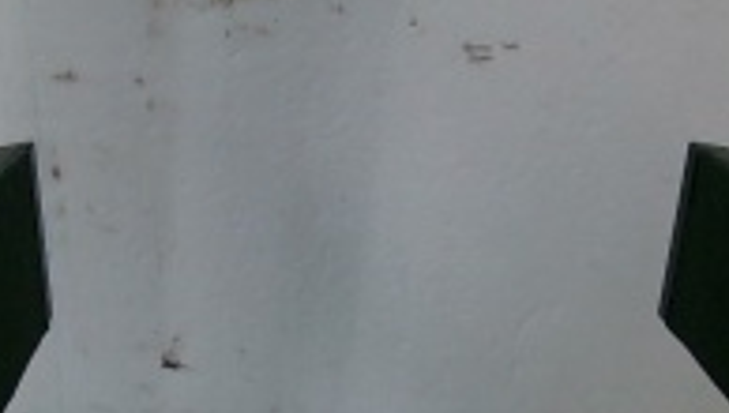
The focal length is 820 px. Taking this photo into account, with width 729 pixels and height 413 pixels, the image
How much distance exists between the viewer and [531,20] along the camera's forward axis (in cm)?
24.4

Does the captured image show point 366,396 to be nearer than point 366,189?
No

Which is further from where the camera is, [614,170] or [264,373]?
[264,373]

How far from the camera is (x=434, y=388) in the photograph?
0.28 metres

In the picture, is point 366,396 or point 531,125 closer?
point 531,125

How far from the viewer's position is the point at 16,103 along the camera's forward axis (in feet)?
0.81

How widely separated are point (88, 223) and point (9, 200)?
176 mm

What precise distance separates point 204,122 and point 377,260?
7.2cm

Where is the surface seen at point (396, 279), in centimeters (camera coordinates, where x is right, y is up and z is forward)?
(1.0, -2.4, 27.1)

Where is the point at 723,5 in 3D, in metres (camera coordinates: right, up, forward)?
(0.103, 0.059, 0.244)

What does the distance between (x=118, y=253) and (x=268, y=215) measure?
0.05 meters

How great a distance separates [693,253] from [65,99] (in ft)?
0.65

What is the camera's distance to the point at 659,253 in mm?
269

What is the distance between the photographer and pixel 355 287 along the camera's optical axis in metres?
0.27

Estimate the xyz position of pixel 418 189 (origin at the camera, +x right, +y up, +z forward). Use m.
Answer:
(0.016, 0.006, 0.260)

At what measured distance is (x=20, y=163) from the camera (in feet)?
0.32

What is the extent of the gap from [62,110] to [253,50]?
6.4 centimetres

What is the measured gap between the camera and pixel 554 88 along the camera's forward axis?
0.25 m

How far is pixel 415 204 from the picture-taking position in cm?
26.2

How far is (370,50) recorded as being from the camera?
0.25 meters

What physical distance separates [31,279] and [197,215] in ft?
0.52
